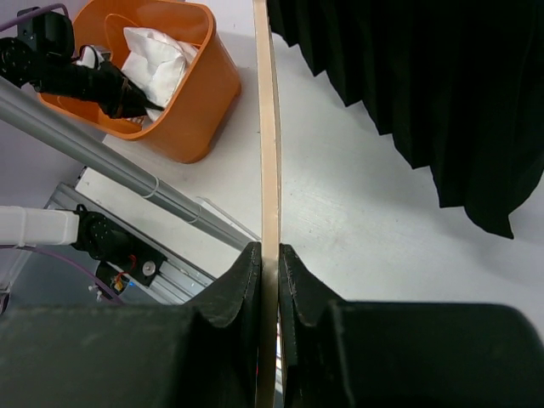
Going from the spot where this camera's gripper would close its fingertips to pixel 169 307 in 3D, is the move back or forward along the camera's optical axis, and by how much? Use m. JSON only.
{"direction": "back", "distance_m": 0.115}

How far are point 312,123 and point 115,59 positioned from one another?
0.534 m

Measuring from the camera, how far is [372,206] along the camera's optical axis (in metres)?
0.542

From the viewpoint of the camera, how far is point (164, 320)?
3.3 centimetres

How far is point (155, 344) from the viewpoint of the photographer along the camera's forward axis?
31 mm

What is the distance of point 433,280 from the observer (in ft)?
1.575

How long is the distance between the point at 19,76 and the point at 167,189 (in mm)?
350

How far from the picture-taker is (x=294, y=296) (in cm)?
8.6

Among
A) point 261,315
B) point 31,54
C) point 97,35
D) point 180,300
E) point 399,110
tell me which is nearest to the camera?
point 261,315

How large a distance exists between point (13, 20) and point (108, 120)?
316 mm

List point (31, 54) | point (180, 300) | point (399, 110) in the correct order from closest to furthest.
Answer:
point (399, 110)
point (31, 54)
point (180, 300)

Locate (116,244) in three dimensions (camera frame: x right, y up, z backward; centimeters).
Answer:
(-28.9, -7.8, -62.7)

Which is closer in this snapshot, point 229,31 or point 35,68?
point 35,68

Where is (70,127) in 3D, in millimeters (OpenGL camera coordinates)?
(-125, 48, -208)

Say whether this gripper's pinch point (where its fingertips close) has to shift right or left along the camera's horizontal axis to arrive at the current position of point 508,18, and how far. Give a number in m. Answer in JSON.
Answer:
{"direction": "right", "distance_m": 0.152}

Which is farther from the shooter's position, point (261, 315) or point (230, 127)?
point (230, 127)

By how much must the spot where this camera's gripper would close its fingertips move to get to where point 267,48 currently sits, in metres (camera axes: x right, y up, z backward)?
(0.002, 0.089, -0.003)

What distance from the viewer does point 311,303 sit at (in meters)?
0.080

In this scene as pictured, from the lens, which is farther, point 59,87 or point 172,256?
point 172,256

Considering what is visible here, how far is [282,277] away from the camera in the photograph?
0.104 metres

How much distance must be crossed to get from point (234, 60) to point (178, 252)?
43.3cm

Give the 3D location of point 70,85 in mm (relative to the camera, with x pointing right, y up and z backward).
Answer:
(-321, 189, -533)

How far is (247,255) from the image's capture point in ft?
0.406

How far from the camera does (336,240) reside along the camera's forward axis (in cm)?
54.7

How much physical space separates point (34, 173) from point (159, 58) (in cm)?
41.6

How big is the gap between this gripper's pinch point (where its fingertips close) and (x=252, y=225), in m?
0.461

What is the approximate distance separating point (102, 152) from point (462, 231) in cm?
47.8
